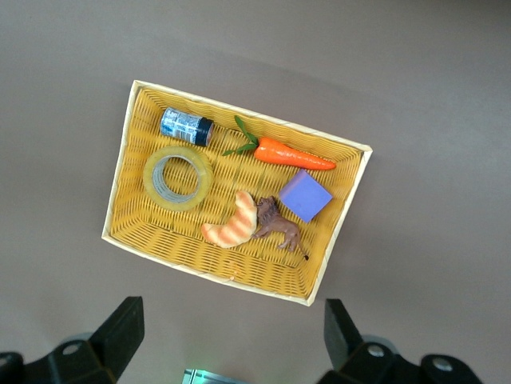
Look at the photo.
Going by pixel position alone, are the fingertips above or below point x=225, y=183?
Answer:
below
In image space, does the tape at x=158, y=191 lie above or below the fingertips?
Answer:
above
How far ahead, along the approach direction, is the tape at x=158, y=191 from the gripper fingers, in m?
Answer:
0.371 m
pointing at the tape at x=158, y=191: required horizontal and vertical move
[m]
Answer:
left by 0.155 m, up by 0.020 m
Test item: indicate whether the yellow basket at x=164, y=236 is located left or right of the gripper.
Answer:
left
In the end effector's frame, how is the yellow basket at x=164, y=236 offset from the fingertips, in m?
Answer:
left by 0.148 m, down by 0.058 m, forward by 0.370 m
